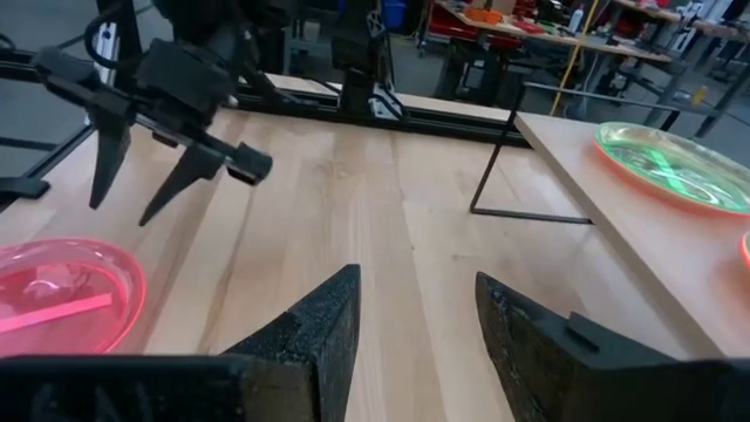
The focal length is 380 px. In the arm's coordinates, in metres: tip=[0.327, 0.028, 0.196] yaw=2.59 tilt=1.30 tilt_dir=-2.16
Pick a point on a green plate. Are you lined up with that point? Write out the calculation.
Green plate: at (681, 168)
Spot straight below the gripper: below the image
Offset right in the image ≈ 0.289 m
Offset up in the image ≈ 0.234 m
Image right, in the arm's axes = (cos(yaw), sin(yaw)) = (cos(2.59), sin(2.59)) = (-0.852, 0.524)
Image up, in the arm's axes = (-sin(yaw), cos(yaw)) = (-0.524, -0.852)
Move = offset right * image right + offset up * image up = 0.289 * (-0.852, 0.524) + 0.234 * (-0.524, -0.852) = (-0.369, -0.048) m
Target = tip + move = (0.327, 0.028) + (-0.369, -0.048) = (-0.042, -0.020) m
Distance to move = sqrt((-0.369)^2 + (-0.048)^2) = 0.372 m
Lined up (within 0.02 m)? 0.372 >= 0.02, so no
